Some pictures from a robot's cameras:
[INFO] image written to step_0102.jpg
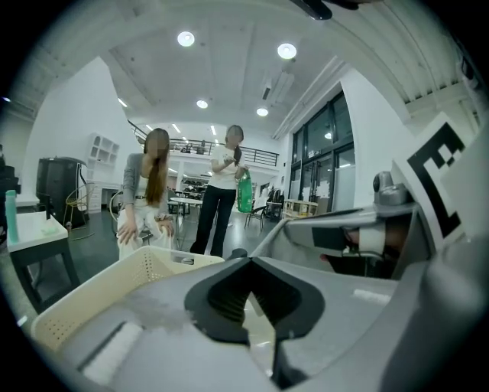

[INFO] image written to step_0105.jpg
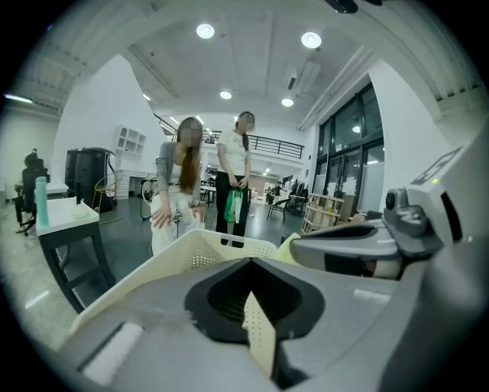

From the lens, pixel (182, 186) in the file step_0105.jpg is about 0.89 meters away.
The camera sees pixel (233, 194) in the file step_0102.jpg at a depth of 1.26 meters.
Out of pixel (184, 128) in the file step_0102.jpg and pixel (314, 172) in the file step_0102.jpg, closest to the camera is pixel (314, 172) in the file step_0102.jpg.
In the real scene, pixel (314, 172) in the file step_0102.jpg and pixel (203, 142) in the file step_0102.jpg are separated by 5.53 meters, point to point.
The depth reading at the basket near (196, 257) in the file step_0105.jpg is 0.32 meters.
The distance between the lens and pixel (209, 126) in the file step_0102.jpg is 5.26 meters.
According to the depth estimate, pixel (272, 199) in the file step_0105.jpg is 5.34 meters from the camera.
